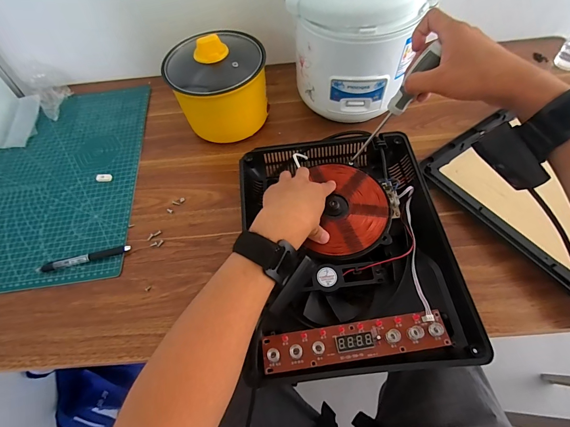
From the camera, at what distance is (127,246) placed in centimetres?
47.5

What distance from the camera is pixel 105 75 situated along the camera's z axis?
2.288ft

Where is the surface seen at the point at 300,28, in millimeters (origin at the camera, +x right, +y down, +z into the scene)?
(25, -292, 474)

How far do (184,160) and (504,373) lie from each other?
49.13 inches

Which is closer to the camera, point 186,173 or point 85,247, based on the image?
point 85,247

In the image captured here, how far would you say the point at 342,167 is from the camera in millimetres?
471

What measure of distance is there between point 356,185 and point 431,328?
0.701 ft

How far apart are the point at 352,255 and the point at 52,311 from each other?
0.438 meters

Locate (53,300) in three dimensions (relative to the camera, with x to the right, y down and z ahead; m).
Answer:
(-0.341, 0.129, 0.443)

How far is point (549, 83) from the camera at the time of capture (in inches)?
10.81

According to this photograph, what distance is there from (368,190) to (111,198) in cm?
43.7

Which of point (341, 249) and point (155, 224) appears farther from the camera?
point (155, 224)

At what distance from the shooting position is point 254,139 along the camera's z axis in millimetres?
583

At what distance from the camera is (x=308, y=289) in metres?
0.383

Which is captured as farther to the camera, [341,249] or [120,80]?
[120,80]

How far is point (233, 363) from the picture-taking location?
243 mm

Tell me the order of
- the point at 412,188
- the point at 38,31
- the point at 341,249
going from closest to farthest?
the point at 341,249
the point at 412,188
the point at 38,31

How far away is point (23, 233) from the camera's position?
1.654 feet

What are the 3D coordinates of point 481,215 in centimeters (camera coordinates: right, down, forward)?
(29.1, 0.3, 44.5)

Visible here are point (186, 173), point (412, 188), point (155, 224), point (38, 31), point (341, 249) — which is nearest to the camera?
point (341, 249)

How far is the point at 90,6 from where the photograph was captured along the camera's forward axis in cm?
60.7

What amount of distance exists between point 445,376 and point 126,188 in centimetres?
63.3

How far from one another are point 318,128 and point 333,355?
40.7 centimetres
